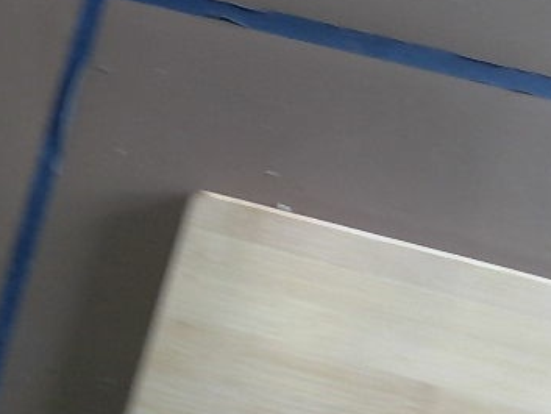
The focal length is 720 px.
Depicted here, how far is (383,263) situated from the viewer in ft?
1.02

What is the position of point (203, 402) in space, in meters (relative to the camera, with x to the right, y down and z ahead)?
(-0.030, 0.082, 0.306)

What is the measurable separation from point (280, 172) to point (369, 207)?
0.137ft

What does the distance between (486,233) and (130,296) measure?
0.16 metres

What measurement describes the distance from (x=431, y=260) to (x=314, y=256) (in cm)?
5.0

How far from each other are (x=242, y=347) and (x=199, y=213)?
0.195 feet

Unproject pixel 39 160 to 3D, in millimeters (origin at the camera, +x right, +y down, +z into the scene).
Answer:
(-105, -21, 314)

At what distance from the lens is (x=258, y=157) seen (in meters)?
0.32

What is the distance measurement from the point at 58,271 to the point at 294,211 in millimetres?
108

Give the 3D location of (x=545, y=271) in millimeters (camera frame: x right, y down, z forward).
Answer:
(117, 28, 326)

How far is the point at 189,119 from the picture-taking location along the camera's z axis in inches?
12.44

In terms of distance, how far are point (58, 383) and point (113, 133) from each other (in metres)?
0.11

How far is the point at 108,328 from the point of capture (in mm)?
317

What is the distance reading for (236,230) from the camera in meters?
0.30

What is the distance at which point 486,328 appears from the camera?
1.034 feet

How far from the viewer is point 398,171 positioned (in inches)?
12.66

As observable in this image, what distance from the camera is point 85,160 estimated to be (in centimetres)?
31.5

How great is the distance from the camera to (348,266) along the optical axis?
12.20 inches
